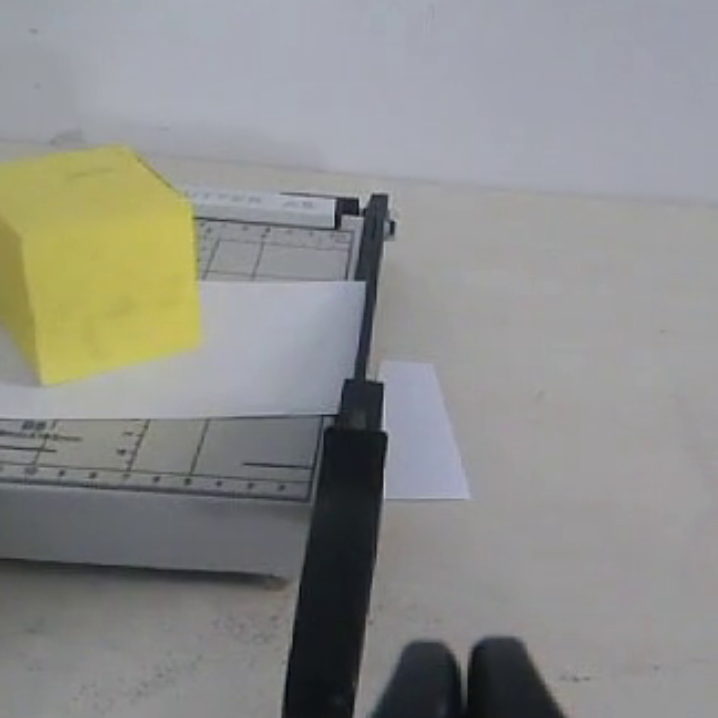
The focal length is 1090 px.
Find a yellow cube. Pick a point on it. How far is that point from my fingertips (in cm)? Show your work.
Where the fingertips would meet: at (465, 715), depth ≈ 12.0 cm
Yellow cube: at (83, 229), depth ≈ 37.3 cm
Ahead = object depth - fingertip depth = 37.3 - 12.0 = 25.3 cm
Right of the fingertips ≈ -13.1 cm
Down from the fingertips ≈ -9.8 cm
Total distance = sqrt(ahead^2 + right^2 + down^2) = sqrt(25.3^2 + (-13.1)^2 + (-9.8)^2) = 30.1 cm
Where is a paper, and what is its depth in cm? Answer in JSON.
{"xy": [275, 355], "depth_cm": 42.9}
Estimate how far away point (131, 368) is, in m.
0.41
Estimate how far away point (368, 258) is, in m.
0.50
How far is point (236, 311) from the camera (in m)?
0.45
